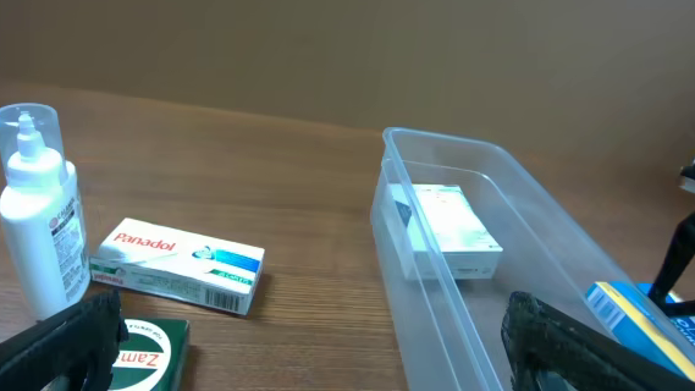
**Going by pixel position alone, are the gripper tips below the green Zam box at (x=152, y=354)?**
No

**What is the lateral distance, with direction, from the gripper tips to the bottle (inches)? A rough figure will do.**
Left by 6 inches

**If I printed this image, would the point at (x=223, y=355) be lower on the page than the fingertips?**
Yes

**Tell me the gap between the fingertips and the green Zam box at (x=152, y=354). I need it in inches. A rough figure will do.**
Approximately 7 inches

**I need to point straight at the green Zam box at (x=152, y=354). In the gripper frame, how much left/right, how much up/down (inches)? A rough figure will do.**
Left by 4 inches; down by 5 inches

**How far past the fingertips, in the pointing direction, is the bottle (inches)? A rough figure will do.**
Approximately 5 inches

